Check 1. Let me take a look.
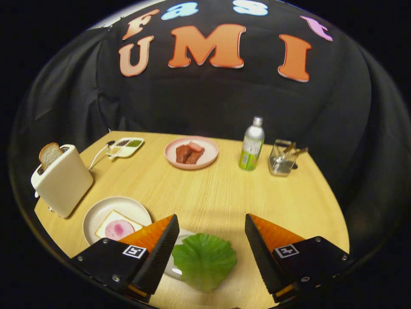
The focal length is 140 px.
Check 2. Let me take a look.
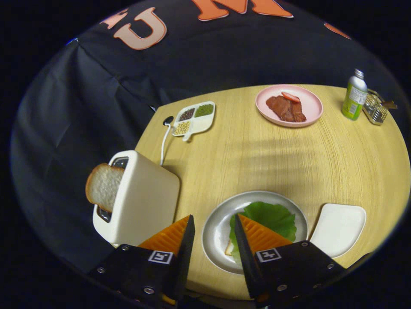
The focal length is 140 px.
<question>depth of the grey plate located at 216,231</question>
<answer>25.1 centimeters</answer>
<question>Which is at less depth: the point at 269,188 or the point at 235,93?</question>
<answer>The point at 269,188</answer>
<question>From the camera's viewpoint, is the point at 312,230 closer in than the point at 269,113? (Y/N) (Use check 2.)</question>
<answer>Y</answer>
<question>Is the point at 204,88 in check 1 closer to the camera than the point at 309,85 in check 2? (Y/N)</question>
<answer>N</answer>
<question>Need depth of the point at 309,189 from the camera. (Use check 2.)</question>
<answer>22.7 centimeters</answer>
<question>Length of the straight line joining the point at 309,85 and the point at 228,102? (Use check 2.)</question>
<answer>36.5 centimeters</answer>
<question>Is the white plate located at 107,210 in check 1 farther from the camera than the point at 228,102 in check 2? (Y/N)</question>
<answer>N</answer>
